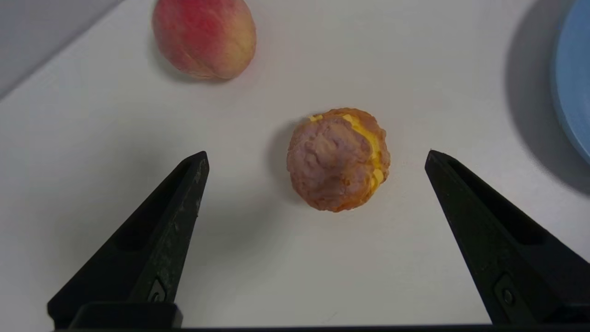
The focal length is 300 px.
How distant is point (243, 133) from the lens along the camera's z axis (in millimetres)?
263

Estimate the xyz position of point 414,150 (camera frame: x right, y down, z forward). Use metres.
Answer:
(0.098, -0.015, 0.242)

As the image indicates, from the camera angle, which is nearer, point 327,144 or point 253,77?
point 327,144

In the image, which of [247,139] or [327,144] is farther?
[247,139]

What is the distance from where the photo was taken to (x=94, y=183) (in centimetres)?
28.1

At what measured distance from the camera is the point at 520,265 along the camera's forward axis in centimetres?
7.3

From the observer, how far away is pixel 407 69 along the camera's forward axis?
245 millimetres

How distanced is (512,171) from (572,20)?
11.5 centimetres

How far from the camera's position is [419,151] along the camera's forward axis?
242mm

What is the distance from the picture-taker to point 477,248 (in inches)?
3.62

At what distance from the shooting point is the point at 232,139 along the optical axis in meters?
0.26

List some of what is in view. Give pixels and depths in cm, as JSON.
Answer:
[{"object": "puff", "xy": [339, 159], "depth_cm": 19.0}]

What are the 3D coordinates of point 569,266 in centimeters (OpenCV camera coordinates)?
(6.5, 2.3, 7.0)

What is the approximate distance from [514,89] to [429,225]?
0.13m

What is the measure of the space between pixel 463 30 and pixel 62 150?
37.9 cm

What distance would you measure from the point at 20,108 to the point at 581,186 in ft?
1.65

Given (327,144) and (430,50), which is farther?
(430,50)

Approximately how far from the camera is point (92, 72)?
0.29 m
